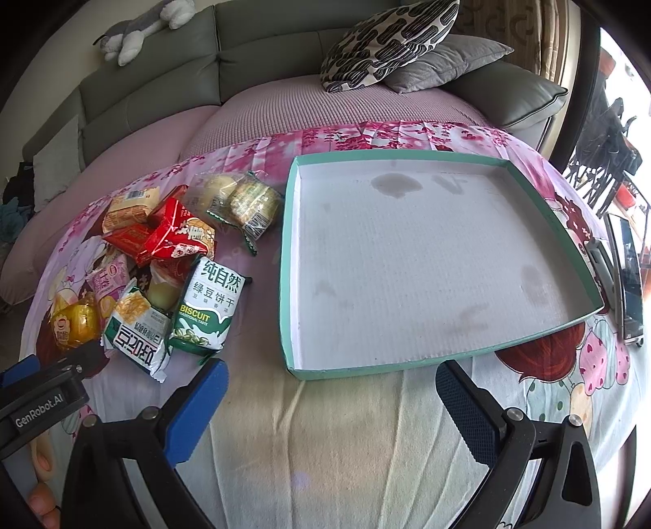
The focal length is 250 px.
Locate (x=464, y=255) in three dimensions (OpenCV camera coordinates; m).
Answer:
(0.123, -0.029, 0.206)

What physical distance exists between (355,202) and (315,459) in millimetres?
233

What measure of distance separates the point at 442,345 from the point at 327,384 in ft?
0.285

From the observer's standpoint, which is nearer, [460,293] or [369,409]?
[369,409]

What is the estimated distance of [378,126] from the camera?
0.365 metres

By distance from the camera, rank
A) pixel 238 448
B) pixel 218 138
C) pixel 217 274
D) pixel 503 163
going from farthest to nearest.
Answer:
1. pixel 218 138
2. pixel 503 163
3. pixel 217 274
4. pixel 238 448

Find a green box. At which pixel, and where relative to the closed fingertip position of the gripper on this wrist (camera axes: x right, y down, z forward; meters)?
[287, 261], offset (-0.034, -0.057, 0.064)

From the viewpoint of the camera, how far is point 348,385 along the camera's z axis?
0.159 m

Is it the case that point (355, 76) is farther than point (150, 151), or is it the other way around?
point (150, 151)

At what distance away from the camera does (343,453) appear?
0.133 metres

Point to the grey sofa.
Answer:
(163, 77)

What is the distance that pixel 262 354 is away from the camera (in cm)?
17.6

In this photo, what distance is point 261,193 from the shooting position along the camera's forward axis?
0.225m

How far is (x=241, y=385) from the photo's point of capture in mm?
163

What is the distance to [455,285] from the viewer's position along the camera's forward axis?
19.1cm

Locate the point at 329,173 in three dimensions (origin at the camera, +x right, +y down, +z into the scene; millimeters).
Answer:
(-1, -134, 273)

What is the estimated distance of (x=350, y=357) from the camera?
0.171 m

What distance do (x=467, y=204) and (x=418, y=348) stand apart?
0.180 metres

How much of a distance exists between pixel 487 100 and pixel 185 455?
773 mm

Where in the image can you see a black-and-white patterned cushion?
[387, 41]
